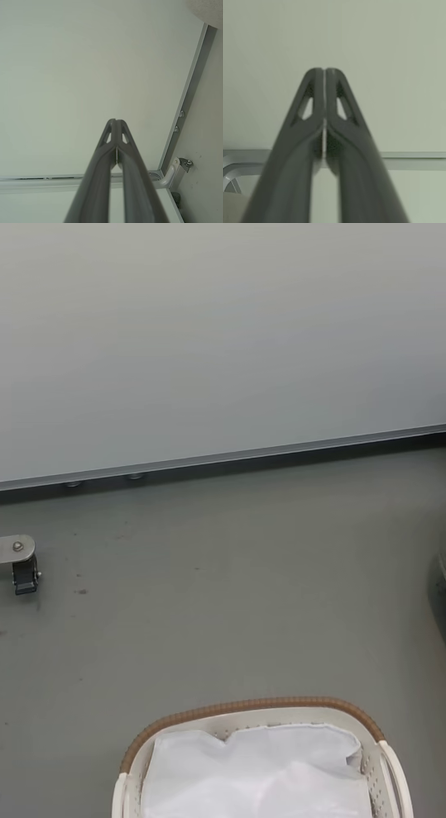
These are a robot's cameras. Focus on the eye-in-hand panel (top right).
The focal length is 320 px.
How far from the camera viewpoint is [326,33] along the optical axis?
65.3cm

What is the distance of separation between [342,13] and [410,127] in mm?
372

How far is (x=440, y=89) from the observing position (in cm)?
74.8

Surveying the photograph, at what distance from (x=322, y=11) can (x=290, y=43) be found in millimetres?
108

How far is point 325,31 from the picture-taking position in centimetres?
65.1

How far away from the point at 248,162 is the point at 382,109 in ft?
1.475

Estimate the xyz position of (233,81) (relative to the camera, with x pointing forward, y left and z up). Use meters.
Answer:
(0.768, 0.245, 0.072)

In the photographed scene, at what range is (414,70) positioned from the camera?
0.712 meters

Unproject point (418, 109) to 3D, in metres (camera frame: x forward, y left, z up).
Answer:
(0.799, -0.205, 0.007)

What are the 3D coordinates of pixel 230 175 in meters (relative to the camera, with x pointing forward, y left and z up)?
(1.013, 0.321, -0.196)

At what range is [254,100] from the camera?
81.1 cm

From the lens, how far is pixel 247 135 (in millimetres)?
911

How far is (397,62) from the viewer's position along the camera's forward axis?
697 millimetres

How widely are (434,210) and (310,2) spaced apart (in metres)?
0.823

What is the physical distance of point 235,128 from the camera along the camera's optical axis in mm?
893

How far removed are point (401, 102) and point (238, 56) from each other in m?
0.400

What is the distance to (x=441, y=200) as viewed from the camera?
107.1cm
